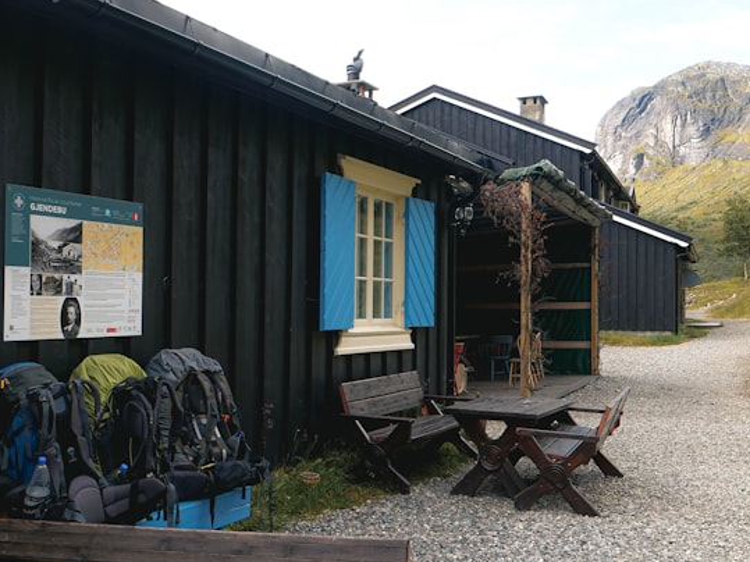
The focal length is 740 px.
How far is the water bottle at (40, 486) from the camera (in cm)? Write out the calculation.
Opposite edges: (47, 457), (26, 508)
True size ~ 22.9 cm
Apparent size = sqrt((47 - 26)**2 + (508 - 457)**2) = 55 px
Depth = focal length * true size / apparent size = 740 * 22.9 / 55 = 308.1 cm
